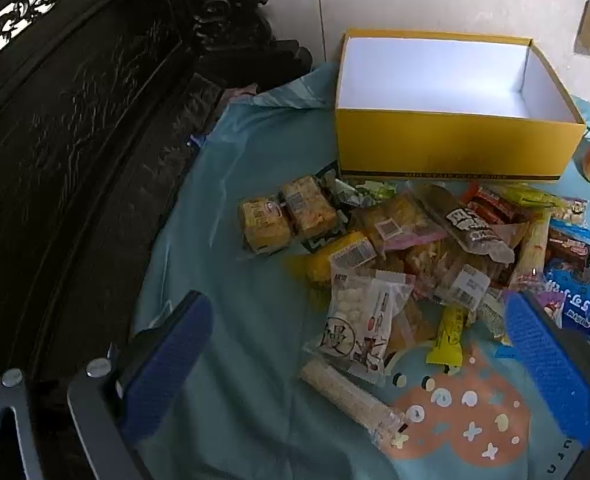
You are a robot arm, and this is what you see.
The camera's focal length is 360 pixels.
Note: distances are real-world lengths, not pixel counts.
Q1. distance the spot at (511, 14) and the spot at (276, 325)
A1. ~23.2 inches.

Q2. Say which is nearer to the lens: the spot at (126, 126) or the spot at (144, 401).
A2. The spot at (144, 401).

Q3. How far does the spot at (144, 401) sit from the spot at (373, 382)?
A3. ~11.3 inches.

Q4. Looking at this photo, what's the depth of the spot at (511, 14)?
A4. ~16.5 inches.

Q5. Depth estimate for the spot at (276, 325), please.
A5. ~15.3 inches.

